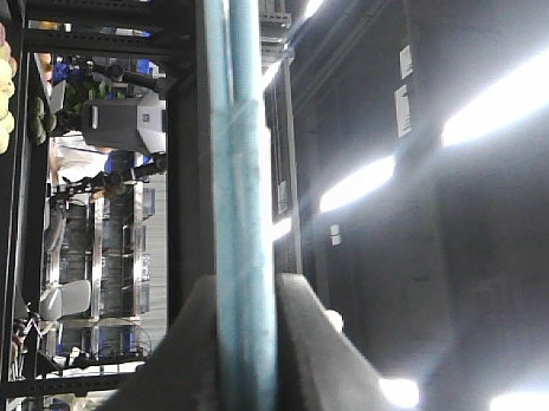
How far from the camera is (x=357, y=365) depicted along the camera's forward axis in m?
0.087

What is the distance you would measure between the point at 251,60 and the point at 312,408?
65mm

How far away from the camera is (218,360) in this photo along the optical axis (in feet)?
0.325

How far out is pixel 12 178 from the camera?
5.092 ft

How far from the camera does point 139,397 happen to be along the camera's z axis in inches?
2.95

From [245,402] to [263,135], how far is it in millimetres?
48

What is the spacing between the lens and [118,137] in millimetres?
3030

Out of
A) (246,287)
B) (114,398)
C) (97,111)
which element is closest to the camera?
(114,398)

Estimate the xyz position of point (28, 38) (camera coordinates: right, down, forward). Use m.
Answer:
(-0.756, -0.516, 1.763)

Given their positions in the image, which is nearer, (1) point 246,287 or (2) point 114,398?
(2) point 114,398

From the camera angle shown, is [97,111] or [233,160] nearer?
[233,160]

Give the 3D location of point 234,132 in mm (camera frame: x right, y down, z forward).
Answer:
(-7, -14, 108)

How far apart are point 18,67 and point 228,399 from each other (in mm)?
1836

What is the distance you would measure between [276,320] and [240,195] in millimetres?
24

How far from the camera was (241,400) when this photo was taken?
0.301ft

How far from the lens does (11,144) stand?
1.594m

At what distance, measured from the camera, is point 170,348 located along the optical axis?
8.8cm
